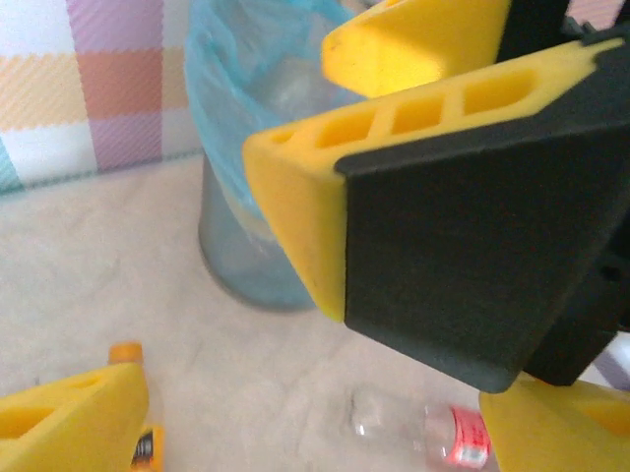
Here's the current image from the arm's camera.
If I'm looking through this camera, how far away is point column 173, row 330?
43.5 centimetres
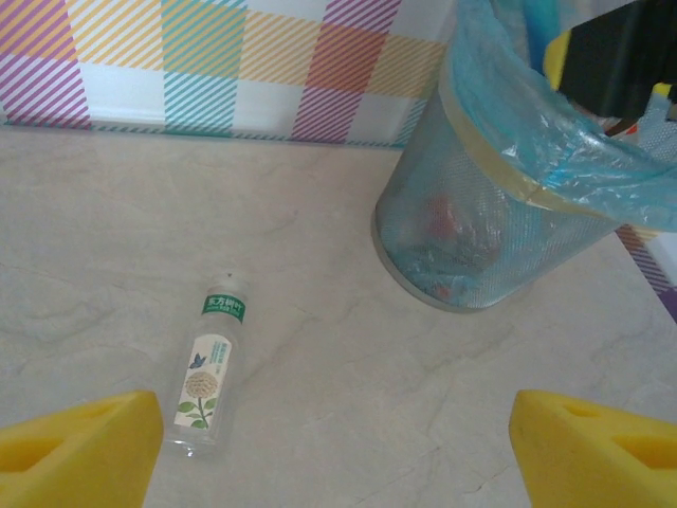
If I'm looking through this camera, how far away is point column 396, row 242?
49.9 centimetres
